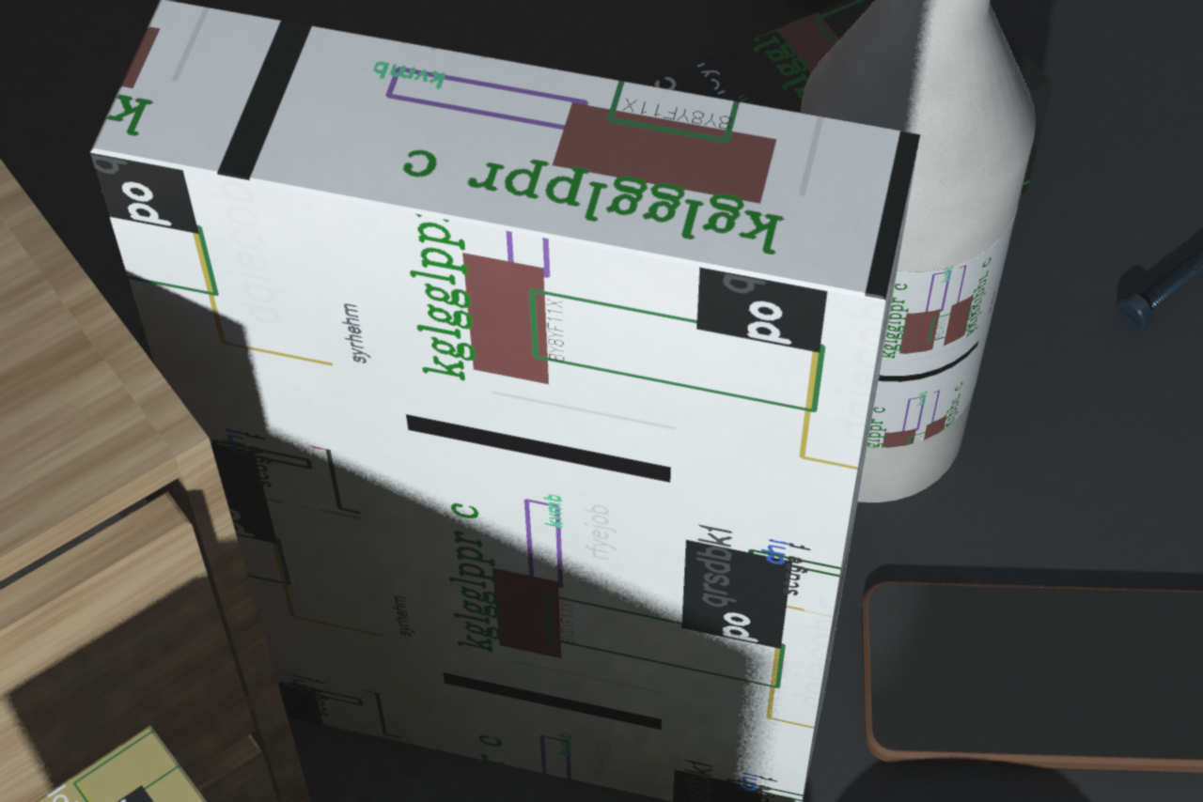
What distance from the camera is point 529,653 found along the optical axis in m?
0.746

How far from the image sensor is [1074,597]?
33.58 inches

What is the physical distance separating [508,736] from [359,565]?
0.114m

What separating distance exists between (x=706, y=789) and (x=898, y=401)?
0.505ft

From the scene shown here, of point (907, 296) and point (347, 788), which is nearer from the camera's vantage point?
point (907, 296)

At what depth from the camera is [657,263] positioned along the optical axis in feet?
1.812

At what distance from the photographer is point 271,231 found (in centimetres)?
58.0

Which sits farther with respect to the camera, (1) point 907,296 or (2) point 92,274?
(2) point 92,274

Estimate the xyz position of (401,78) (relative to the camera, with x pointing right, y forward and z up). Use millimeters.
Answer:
(-50, 581, 81)

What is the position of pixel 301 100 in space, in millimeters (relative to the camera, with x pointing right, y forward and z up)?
(-75, 577, 75)

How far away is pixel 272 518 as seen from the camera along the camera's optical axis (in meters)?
0.710

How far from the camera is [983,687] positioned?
0.833 meters

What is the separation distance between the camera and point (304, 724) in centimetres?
83.6

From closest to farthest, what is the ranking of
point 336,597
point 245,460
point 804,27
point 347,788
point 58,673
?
1. point 58,673
2. point 245,460
3. point 336,597
4. point 347,788
5. point 804,27

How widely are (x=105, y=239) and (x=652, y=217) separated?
45.6cm

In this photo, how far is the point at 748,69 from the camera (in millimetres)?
913

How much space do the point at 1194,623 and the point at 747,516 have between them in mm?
276

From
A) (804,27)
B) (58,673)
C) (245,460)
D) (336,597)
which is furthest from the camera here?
(804,27)

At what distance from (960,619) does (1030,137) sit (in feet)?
0.646

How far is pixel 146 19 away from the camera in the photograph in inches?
40.27

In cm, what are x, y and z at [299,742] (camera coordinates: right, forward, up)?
(-10.9, 83.2, -12.3)

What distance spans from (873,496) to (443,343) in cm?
31.8
